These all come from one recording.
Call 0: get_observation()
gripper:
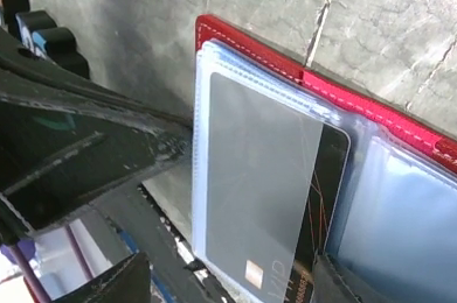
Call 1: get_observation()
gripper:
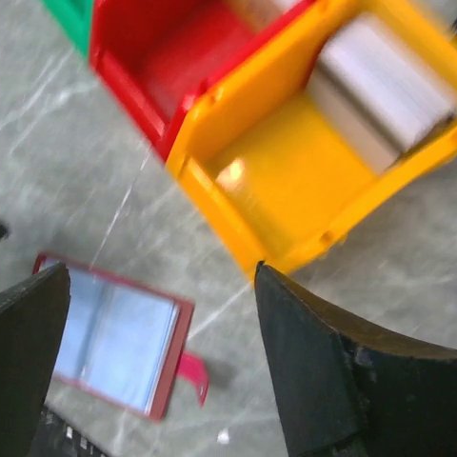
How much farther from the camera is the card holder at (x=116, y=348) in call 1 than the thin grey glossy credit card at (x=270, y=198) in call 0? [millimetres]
169
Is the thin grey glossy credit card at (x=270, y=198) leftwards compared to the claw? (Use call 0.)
no
